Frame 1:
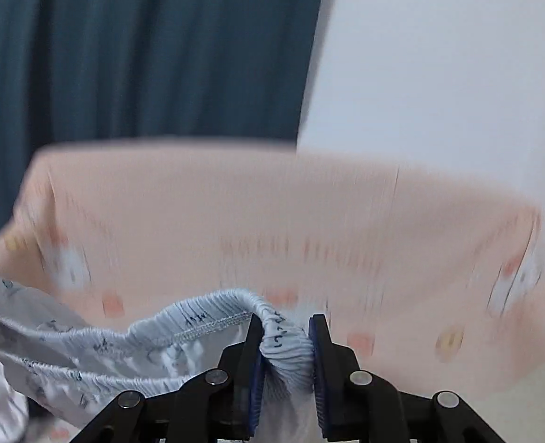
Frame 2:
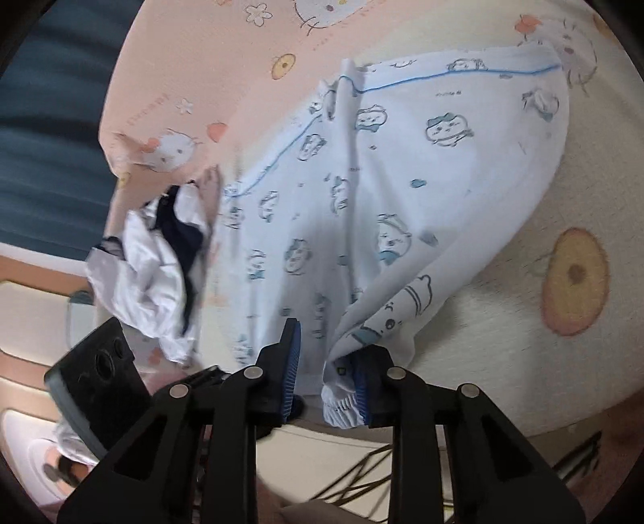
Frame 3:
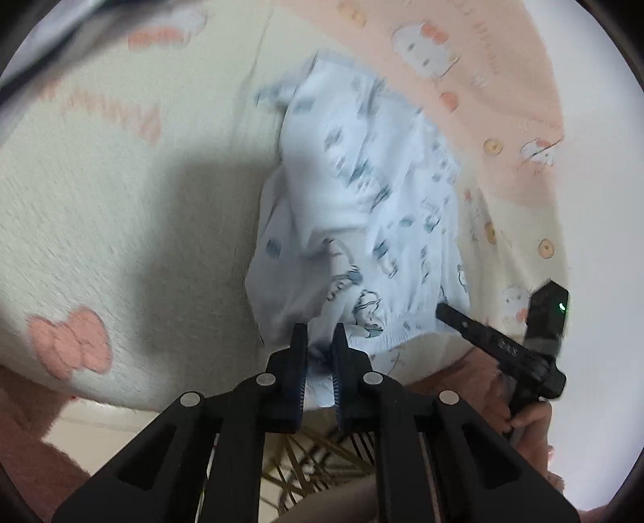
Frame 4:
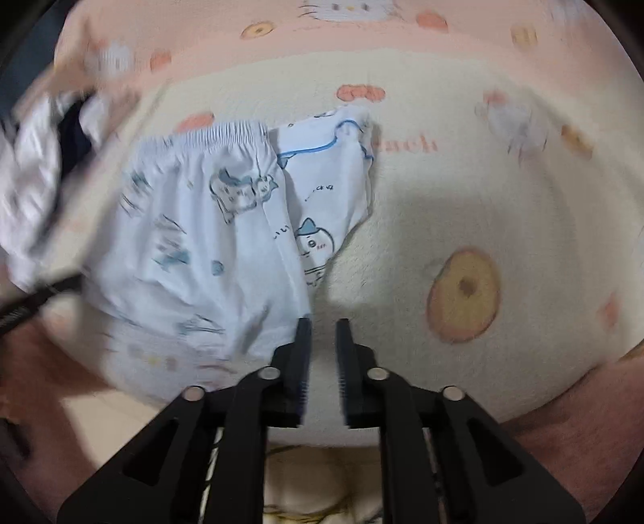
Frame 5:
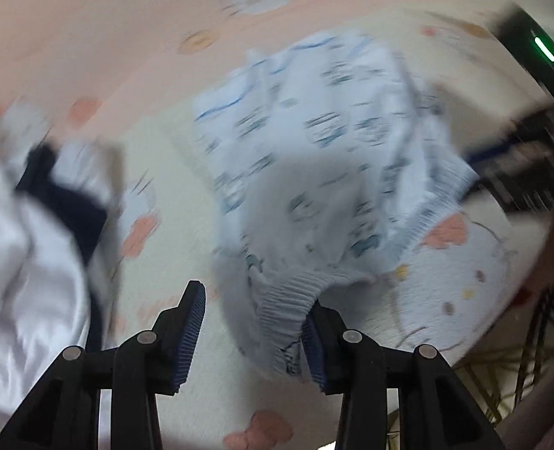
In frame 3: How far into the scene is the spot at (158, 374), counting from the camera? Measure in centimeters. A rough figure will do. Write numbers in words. Thirteen centimetres.
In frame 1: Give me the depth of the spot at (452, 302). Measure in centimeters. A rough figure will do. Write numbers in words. Fifty-six centimetres.
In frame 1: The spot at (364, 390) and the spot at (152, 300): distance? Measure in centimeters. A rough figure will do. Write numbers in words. Sixty-seven centimetres.
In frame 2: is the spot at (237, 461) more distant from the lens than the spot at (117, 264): No.
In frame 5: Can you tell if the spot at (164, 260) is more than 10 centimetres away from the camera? Yes.
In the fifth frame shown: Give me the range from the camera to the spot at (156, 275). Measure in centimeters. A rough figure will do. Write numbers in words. Twenty-four centimetres.
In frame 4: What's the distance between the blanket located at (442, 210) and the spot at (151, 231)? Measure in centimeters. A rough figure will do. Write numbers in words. Twenty-two centimetres.
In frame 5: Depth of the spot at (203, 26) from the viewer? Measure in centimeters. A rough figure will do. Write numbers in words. Forty-one centimetres.
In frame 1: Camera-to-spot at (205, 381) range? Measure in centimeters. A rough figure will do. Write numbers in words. Eight centimetres.
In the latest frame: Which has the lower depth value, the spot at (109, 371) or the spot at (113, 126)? The spot at (109, 371).
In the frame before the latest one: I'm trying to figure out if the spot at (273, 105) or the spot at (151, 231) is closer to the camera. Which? The spot at (151, 231).
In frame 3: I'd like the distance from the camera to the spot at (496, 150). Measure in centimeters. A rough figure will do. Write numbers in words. Fifty-four centimetres.
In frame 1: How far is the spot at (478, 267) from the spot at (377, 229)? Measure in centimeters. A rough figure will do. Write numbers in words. Twenty-seven centimetres.
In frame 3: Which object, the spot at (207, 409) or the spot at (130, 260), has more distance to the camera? The spot at (130, 260).
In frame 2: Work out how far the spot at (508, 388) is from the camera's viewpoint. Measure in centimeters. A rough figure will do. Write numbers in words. Ten centimetres.
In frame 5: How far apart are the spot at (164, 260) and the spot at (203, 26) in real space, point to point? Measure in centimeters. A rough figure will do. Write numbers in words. Forty-seven centimetres.
